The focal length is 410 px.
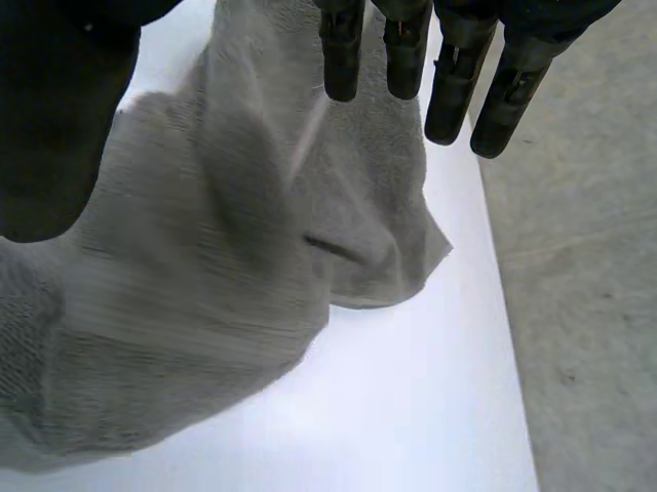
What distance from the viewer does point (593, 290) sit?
24.30 inches

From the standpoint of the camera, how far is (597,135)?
672 mm

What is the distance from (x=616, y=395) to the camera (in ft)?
1.848

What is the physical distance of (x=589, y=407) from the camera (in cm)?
58.1

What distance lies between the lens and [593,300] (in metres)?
0.613

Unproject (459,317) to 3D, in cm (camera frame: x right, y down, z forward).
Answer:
(18.9, 10.5, 56.7)

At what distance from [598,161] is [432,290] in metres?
0.388

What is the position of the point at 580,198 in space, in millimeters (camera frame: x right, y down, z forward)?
(424, -73, 665)

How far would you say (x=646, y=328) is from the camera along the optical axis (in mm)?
561

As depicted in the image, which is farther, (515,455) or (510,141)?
(510,141)

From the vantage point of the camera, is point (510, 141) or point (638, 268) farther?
point (510, 141)

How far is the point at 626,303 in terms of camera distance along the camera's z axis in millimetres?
584

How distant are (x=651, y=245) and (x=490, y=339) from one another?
267 mm

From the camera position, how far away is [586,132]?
0.686 meters

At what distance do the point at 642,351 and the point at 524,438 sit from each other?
0.208 m

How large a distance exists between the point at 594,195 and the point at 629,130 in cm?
11.4

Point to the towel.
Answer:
[206, 288]
